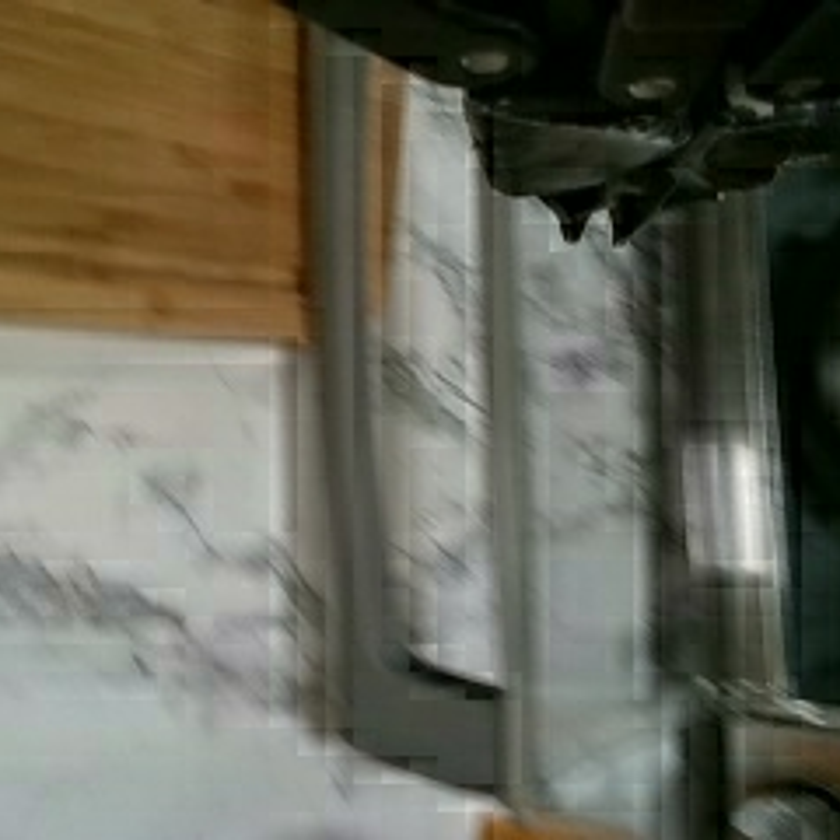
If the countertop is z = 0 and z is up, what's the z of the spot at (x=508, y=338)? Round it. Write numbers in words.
Eight centimetres.
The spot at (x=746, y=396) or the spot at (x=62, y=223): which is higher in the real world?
The spot at (x=746, y=396).
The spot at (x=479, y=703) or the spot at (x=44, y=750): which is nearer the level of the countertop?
The spot at (x=44, y=750).
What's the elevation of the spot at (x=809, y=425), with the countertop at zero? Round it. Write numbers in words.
Six centimetres.
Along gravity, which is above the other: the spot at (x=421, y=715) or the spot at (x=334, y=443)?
The spot at (x=421, y=715).
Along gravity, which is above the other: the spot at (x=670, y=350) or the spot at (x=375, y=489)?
The spot at (x=375, y=489).
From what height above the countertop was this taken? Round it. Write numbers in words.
Thirty centimetres.
